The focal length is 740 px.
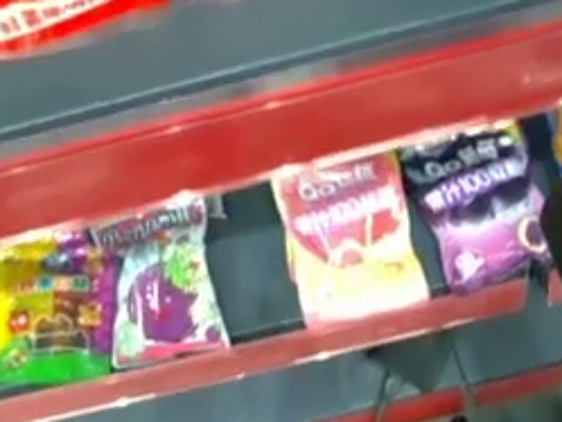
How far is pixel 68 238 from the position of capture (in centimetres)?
68.7

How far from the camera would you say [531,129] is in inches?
27.74

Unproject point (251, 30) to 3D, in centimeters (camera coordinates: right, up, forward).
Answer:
(-1.2, 6.9, 28.7)

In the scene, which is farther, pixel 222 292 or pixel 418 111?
pixel 222 292

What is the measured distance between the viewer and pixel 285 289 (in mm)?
670

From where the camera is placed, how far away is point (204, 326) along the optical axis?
25.34 inches

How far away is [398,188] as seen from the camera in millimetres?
675

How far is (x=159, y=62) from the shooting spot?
284 mm

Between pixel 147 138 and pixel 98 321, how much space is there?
0.41 metres

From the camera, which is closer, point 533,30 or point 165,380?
point 533,30

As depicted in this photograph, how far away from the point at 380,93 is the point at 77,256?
17.83 inches

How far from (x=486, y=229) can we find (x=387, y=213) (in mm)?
87

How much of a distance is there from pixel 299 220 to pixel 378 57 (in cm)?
39.1

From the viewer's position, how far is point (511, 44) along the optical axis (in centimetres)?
28.7

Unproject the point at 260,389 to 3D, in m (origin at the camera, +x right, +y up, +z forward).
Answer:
(-0.030, -0.246, 1.012)

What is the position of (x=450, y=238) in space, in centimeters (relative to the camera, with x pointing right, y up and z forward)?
(14.7, -2.5, 67.2)

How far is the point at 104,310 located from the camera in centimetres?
65.5

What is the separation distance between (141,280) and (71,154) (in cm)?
39.0

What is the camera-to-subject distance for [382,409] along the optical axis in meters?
1.01

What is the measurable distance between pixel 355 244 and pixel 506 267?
0.13 meters

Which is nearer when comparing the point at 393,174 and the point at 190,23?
the point at 190,23
